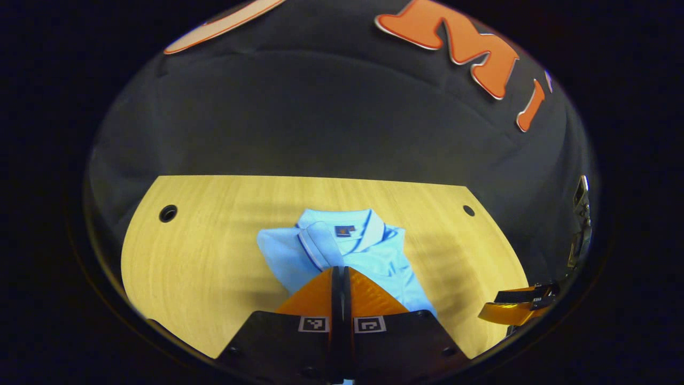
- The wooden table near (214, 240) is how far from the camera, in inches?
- 9.4 inches
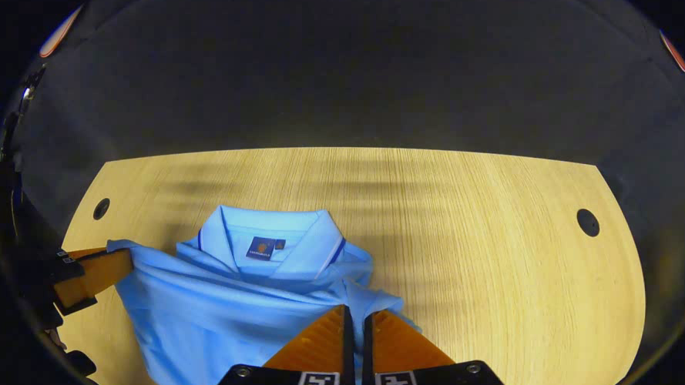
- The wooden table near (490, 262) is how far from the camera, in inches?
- 8.7 inches
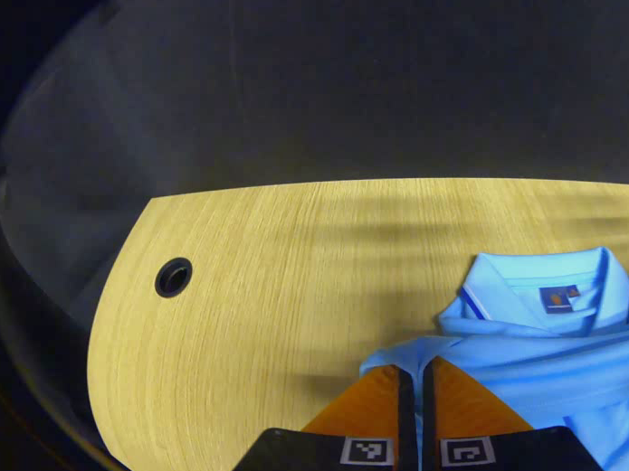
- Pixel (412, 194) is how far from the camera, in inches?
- 11.6 inches
